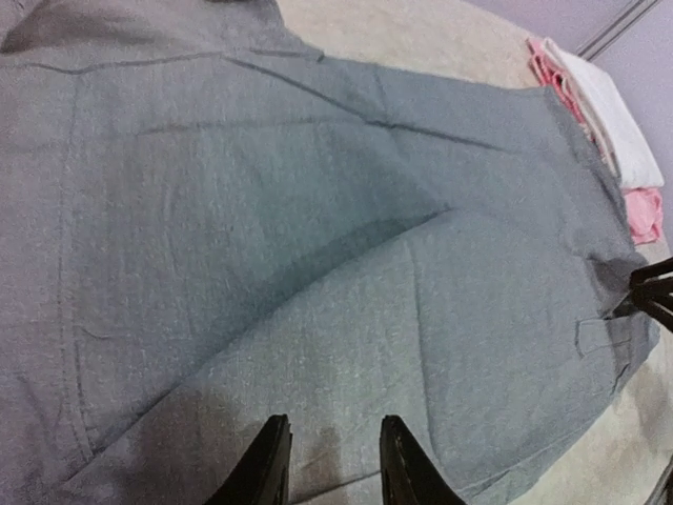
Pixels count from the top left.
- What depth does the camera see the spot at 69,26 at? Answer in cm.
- 17.9 cm from the camera.
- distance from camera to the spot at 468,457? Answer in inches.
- The spot at 468,457 sits about 6.1 in away.
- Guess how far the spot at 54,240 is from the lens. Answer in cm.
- Estimated at 13.9 cm.
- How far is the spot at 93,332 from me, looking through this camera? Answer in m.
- I'd say 0.133 m.
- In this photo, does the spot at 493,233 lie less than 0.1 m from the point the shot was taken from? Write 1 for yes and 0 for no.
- 0
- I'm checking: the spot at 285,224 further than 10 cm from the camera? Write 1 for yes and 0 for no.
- 1
